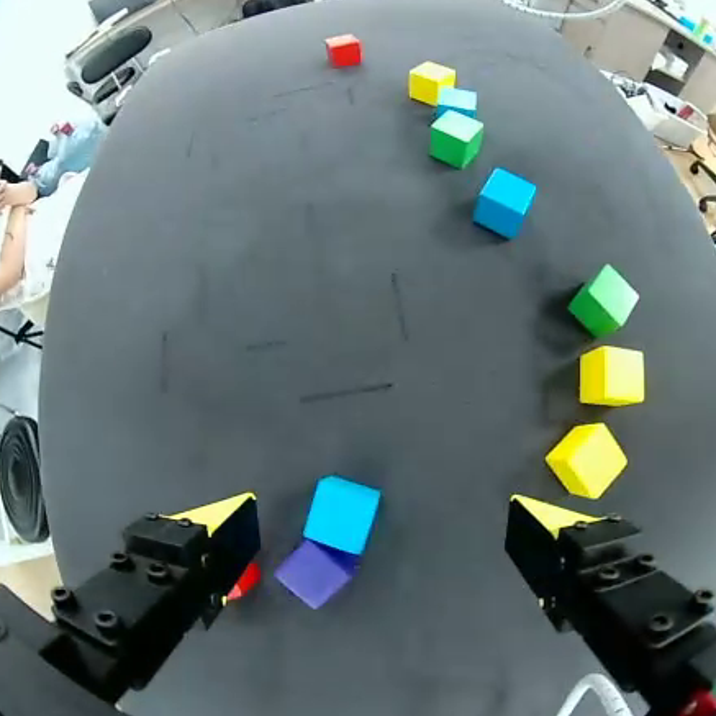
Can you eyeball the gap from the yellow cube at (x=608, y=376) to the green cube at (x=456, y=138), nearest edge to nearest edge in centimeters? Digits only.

15

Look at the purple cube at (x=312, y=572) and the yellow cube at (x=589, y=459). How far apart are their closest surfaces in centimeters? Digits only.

12

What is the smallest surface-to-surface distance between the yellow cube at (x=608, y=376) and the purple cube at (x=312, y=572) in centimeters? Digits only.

16

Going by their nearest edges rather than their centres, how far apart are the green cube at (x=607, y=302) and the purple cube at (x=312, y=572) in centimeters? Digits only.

19

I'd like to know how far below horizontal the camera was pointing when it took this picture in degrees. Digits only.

75

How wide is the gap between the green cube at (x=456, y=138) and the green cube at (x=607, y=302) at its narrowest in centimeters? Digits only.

12

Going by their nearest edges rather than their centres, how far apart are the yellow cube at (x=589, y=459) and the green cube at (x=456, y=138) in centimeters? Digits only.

19

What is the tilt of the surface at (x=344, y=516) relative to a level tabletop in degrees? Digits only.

5

